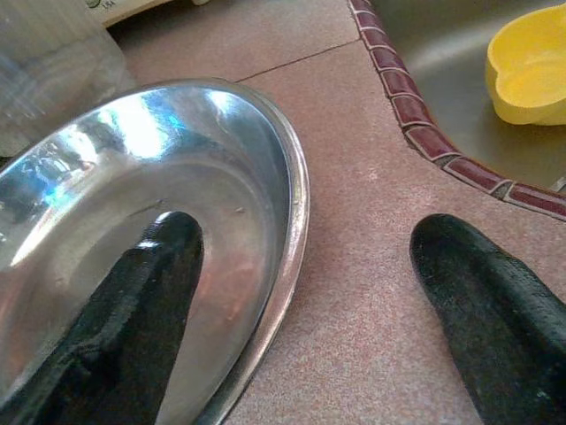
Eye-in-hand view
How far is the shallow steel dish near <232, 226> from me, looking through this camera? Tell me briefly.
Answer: Roughly 140 millimetres from the viewpoint.
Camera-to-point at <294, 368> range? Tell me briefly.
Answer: Somewhere near 103 millimetres.
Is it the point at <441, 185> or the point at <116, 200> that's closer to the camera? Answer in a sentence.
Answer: The point at <441, 185> is in front.
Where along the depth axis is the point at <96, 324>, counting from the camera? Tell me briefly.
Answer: Roughly 58 millimetres.
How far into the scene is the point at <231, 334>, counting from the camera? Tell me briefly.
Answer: Estimated at 115 millimetres.
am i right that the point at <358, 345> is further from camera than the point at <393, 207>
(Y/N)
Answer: N
